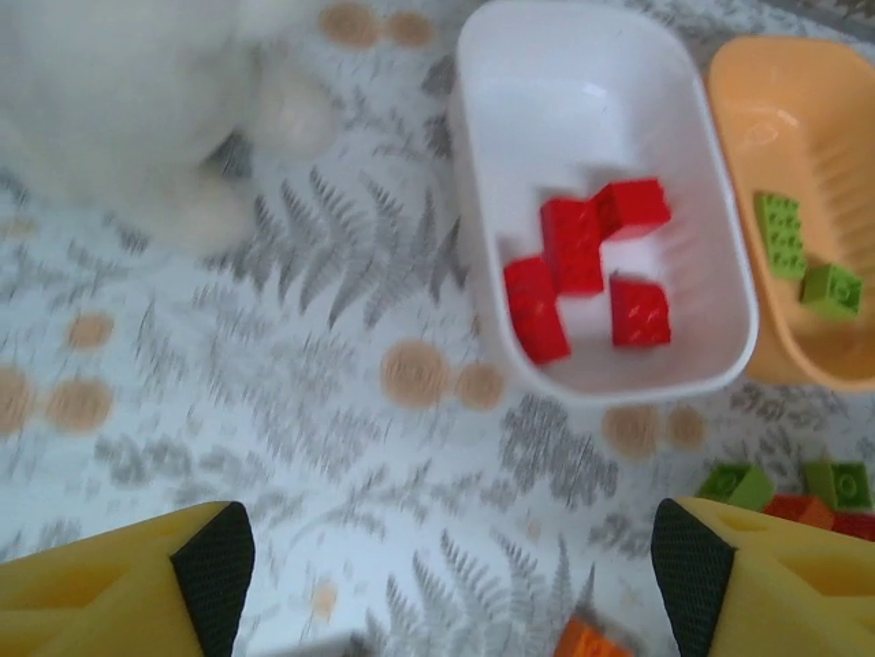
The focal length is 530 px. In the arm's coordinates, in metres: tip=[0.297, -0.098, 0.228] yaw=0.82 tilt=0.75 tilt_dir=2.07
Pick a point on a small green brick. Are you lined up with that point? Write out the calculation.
Small green brick: at (740, 485)
Going straight down, the gripper lands at: (341, 486)
Error right in the picture ≈ 0.237 m
Error up in the picture ≈ -0.003 m
Picture right, in the arm's axes = (cos(yaw), sin(yaw)) = (cos(0.82), sin(0.82)) = (0.682, 0.731)
Picture up, in the arm's axes = (-sin(yaw), cos(yaw)) = (-0.731, 0.682)
Move = error right × picture right + error up × picture up = 0.237 × (0.682, 0.731) + (-0.003) × (-0.731, 0.682) = (0.164, 0.171) m
Goal = tip + move = (0.297, -0.098) + (0.164, 0.171) = (0.461, 0.073) m
Length of the move = √(0.164² + 0.171²) = 0.237 m
Lined up (within 0.02 m)? 0.237 ≥ 0.02, so no
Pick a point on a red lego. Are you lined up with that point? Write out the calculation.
Red lego: at (633, 208)
Going straight down, the gripper lands at: (341, 486)
Error right in the picture ≈ 0.175 m
Error up in the picture ≈ 0.169 m
Picture right, in the arm's axes = (cos(yaw), sin(yaw)) = (cos(0.82), sin(0.82)) = (0.682, 0.731)
Picture up, in the arm's axes = (-sin(yaw), cos(yaw)) = (-0.731, 0.682)
Move = error right × picture right + error up × picture up = 0.175 × (0.682, 0.731) + 0.169 × (-0.731, 0.682) = (-0.004, 0.243) m
Goal = tip + move = (0.297, -0.098) + (-0.004, 0.243) = (0.293, 0.145) m
Length of the move = √((-0.004)² + 0.243²) = 0.243 m
Lined up (within 0.02 m)? 0.243 ≥ 0.02, so no
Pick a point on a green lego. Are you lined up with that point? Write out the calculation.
Green lego: at (840, 485)
Going straight down, the gripper lands at: (341, 486)
Error right in the picture ≈ 0.327 m
Error up in the picture ≈ -0.006 m
Picture right, in the arm's axes = (cos(yaw), sin(yaw)) = (cos(0.82), sin(0.82)) = (0.682, 0.731)
Picture up, in the arm's axes = (-sin(yaw), cos(yaw)) = (-0.731, 0.682)
Move = error right × picture right + error up × picture up = 0.327 × (0.682, 0.731) + (-0.006) × (-0.731, 0.682) = (0.227, 0.235) m
Goal = tip + move = (0.297, -0.098) + (0.227, 0.235) = (0.524, 0.137) m
Length of the move = √(0.227² + 0.235²) = 0.327 m
Lined up (within 0.02 m)? 0.327 ≥ 0.02, so no
